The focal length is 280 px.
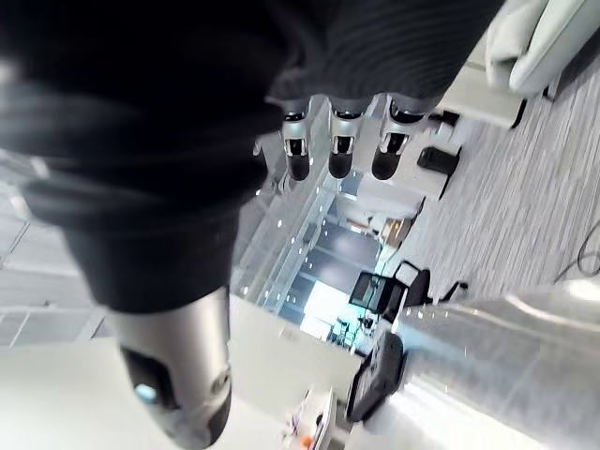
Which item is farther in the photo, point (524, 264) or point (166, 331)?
point (524, 264)

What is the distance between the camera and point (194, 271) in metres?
0.064

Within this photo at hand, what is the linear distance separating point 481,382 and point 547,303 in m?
0.092

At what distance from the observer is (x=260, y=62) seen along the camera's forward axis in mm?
51

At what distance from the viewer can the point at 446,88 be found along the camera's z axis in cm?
9.0

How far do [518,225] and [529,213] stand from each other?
0.093m

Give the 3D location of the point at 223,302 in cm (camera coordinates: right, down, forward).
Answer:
(-1.8, 1.7, 7.5)

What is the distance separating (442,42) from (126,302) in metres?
0.095

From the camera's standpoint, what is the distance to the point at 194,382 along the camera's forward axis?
0.246 ft

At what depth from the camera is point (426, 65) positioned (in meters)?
0.075

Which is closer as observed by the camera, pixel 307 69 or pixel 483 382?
pixel 307 69

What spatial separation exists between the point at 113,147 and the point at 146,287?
30 millimetres

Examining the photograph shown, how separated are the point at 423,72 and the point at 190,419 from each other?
0.115m

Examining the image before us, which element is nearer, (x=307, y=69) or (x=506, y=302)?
(x=307, y=69)

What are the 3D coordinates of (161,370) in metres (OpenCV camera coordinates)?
(-0.033, 0.034, 0.071)

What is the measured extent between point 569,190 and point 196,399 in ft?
6.118

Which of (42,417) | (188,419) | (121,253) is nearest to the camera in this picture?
(121,253)

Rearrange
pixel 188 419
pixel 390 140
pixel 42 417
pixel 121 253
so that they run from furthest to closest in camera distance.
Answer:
pixel 42 417 → pixel 390 140 → pixel 188 419 → pixel 121 253

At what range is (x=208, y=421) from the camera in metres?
0.082

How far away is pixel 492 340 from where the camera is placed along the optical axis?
26.8 cm

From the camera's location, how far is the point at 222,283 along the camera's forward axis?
2.80 inches

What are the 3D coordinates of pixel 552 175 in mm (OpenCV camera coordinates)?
(1423, -334, 1534)

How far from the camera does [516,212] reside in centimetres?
177.7
